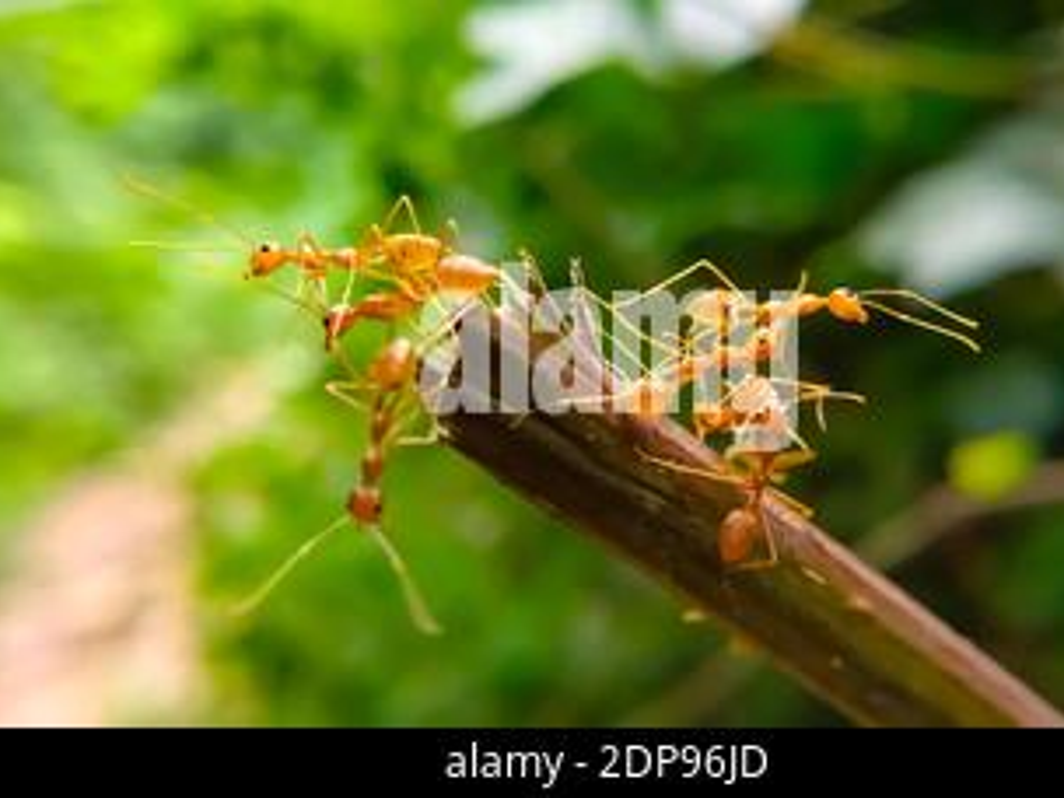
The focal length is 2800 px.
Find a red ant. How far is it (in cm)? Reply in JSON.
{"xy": [803, 306], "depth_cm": 10.6}
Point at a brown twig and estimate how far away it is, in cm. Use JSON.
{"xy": [761, 607], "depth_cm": 9.0}
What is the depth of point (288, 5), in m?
0.158
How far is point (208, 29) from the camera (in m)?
0.158
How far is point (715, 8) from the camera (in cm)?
15.8
